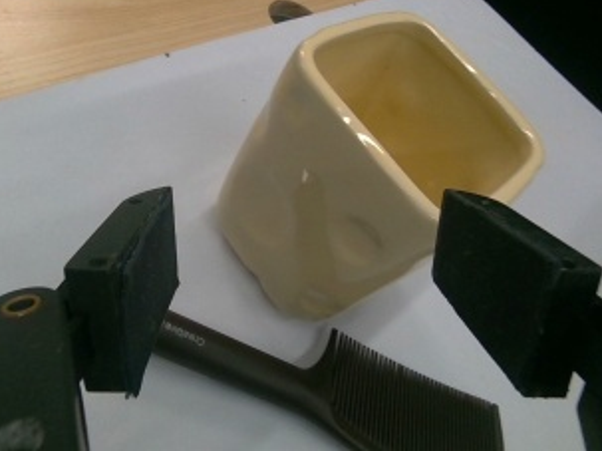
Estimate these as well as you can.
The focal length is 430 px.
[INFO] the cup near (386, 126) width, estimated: 7.7 cm
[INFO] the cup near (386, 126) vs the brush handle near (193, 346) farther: the cup
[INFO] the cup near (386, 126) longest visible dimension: 13.0 cm
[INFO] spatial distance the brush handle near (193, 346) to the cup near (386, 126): 13.3 cm
